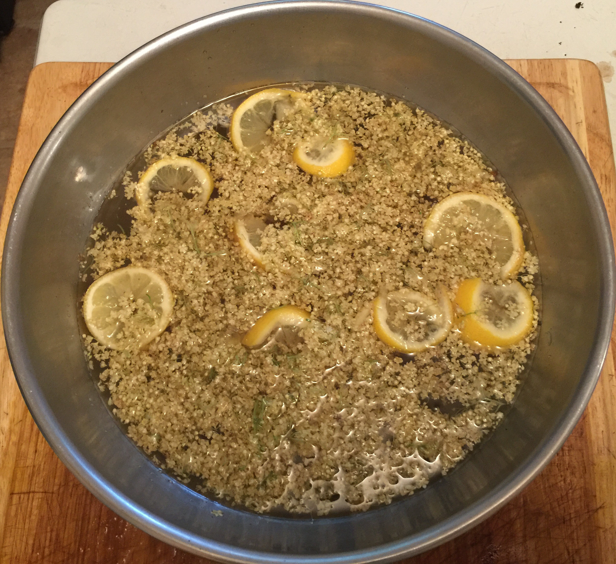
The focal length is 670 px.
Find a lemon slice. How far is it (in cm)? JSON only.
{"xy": [480, 225], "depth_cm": 40.1}
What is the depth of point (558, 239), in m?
0.386
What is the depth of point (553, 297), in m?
0.390
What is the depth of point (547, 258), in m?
0.399
